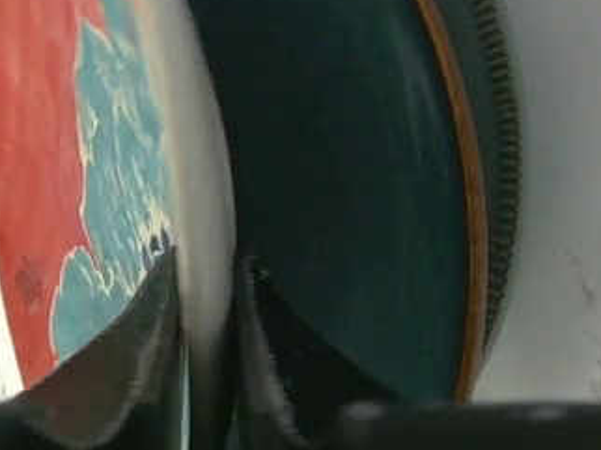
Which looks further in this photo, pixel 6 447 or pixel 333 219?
pixel 333 219

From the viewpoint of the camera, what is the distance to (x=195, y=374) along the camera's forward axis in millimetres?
117

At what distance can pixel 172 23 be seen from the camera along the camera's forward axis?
12.4 cm

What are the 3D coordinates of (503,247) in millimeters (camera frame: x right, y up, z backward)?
(47, -5, -178)

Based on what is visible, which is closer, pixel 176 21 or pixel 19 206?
pixel 176 21

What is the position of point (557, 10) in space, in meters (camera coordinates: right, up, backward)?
(0.059, 0.050, -0.172)

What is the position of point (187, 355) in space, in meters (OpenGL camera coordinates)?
(-0.018, -0.021, -0.116)

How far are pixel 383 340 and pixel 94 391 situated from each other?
0.310 feet

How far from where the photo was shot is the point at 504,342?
0.624ft

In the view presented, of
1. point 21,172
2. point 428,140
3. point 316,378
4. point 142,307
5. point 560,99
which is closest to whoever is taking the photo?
point 316,378

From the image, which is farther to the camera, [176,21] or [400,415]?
[176,21]

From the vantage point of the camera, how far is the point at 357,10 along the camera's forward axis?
0.521ft

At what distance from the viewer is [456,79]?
0.508 ft

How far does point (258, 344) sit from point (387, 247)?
0.07m

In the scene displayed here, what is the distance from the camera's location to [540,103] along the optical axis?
0.18 meters

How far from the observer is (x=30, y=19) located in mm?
220

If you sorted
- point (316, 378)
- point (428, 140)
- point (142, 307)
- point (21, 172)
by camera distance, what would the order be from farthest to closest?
1. point (21, 172)
2. point (428, 140)
3. point (142, 307)
4. point (316, 378)

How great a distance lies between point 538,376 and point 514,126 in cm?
6.1

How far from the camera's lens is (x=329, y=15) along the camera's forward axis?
0.539 feet

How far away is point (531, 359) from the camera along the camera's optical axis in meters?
0.19

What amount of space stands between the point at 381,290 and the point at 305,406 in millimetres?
89

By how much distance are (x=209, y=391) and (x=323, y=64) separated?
0.08m

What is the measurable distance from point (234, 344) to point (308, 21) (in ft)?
0.27
